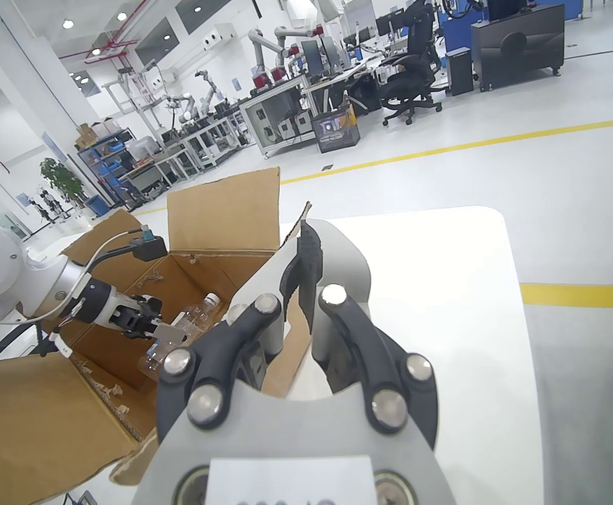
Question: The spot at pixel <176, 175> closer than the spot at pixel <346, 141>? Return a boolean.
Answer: False

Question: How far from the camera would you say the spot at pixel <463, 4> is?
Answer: Roughly 2.6 m

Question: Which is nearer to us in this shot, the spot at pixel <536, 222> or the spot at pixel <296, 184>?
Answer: The spot at pixel <536, 222>

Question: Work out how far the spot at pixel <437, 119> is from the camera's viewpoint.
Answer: Roughly 2.5 m

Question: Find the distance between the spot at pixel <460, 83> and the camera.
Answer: Roughly 2.7 m

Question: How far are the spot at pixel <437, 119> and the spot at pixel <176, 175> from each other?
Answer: Roughly 4.9 m

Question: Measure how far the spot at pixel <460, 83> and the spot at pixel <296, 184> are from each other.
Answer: Roughly 2.4 m

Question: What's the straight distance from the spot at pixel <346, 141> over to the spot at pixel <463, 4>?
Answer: Roughly 2.3 m

